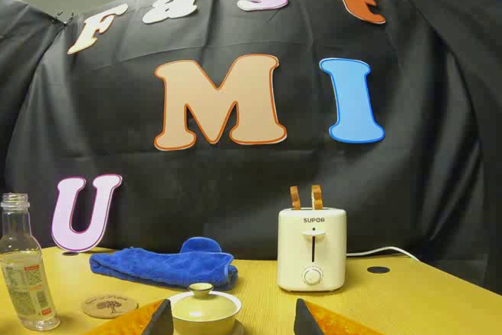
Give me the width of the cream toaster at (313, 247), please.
12.6 cm.
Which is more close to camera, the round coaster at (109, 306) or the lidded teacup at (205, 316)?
The lidded teacup.
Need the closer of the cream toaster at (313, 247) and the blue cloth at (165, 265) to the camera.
The cream toaster.
